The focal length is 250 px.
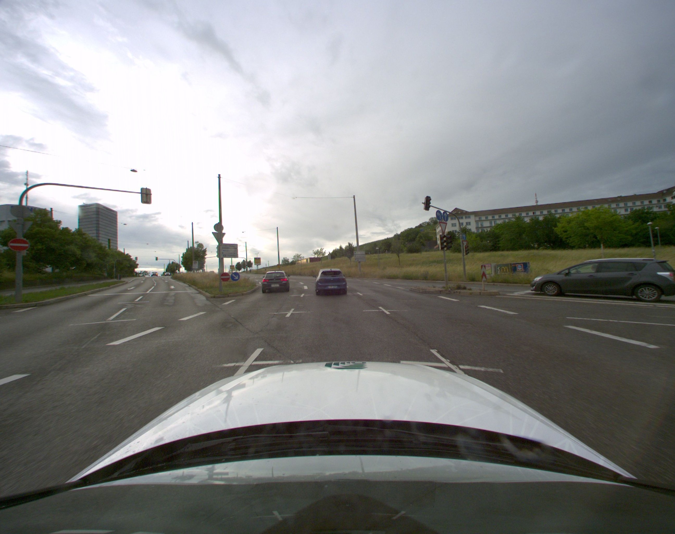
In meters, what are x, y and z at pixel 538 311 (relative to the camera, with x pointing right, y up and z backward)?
(5.79, -1.33, -7.44)

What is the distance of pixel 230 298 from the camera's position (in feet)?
46.7

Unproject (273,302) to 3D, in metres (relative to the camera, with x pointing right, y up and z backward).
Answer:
(-3.24, -1.73, -11.84)

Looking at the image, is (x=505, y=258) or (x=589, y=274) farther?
(x=505, y=258)

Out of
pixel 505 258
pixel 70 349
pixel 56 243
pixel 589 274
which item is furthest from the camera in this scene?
pixel 56 243

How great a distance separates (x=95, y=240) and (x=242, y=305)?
70.3 meters

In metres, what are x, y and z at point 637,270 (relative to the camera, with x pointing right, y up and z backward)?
(11.19, -0.19, -9.56)

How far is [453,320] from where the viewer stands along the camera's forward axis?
6682mm

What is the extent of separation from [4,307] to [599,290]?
2479 cm

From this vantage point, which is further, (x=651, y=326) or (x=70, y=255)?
(x=70, y=255)

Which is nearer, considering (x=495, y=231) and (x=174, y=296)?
(x=174, y=296)

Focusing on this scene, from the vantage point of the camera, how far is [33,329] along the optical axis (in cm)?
703

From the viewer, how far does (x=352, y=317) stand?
25.3 feet

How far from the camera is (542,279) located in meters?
11.9

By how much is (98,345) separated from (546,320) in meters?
10.5

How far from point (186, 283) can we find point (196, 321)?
29028 mm

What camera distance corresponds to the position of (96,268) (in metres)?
58.4

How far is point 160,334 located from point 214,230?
11.4m

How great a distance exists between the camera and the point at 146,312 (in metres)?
9.68

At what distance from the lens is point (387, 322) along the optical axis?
272 inches

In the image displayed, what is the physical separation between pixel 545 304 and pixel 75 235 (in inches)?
2738

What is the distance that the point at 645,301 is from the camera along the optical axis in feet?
29.1

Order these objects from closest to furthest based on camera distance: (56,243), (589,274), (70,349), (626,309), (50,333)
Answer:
(70,349) → (50,333) → (626,309) → (589,274) → (56,243)
